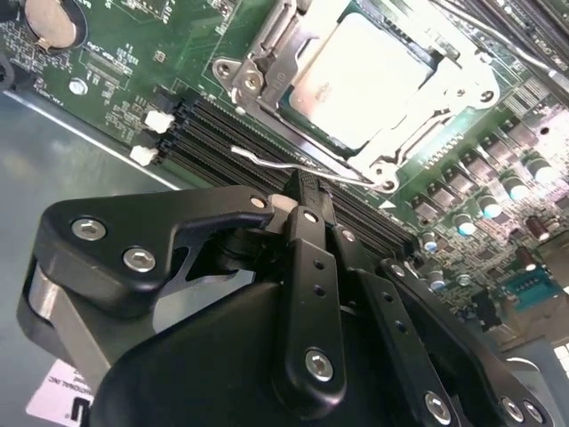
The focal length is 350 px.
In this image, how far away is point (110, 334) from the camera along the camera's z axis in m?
0.065

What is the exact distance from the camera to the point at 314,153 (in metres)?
0.167

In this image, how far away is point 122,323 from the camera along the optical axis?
6.8cm

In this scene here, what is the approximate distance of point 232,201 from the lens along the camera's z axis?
0.345ft

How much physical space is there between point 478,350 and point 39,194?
0.183 meters

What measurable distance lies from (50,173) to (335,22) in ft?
0.432

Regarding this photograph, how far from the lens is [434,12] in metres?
0.126

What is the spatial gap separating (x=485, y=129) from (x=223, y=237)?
124 millimetres

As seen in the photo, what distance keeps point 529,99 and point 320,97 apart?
0.085 m

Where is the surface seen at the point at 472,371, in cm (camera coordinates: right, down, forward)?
(4.7, 4.0, 8.7)

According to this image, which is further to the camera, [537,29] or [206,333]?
[537,29]

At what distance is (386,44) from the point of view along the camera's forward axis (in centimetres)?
12.9

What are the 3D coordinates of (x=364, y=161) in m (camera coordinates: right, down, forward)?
(0.038, -0.023, 0.161)

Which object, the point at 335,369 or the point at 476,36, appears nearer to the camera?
the point at 335,369

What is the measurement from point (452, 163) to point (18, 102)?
0.202 meters

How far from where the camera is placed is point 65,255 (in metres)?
0.064

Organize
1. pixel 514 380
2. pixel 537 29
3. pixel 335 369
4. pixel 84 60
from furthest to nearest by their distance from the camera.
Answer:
1. pixel 84 60
2. pixel 537 29
3. pixel 514 380
4. pixel 335 369

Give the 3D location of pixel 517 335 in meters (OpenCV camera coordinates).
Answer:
(0.133, 0.070, 0.197)

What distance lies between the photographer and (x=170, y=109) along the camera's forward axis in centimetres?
14.4

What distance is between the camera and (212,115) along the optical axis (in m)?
0.159

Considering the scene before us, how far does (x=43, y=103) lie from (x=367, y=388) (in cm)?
18.3

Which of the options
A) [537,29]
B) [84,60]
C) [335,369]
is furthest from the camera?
[84,60]

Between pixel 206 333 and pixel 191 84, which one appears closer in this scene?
pixel 206 333
